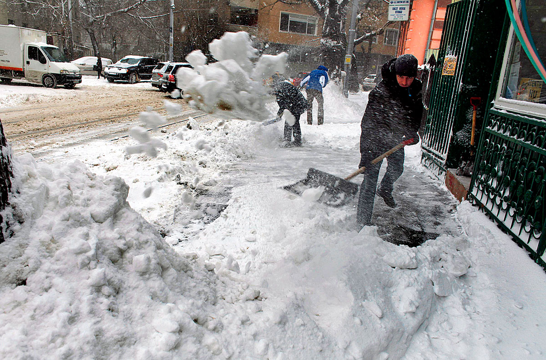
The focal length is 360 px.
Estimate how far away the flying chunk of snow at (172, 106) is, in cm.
325.2
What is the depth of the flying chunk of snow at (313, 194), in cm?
383.6
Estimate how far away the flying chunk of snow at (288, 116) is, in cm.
448.8
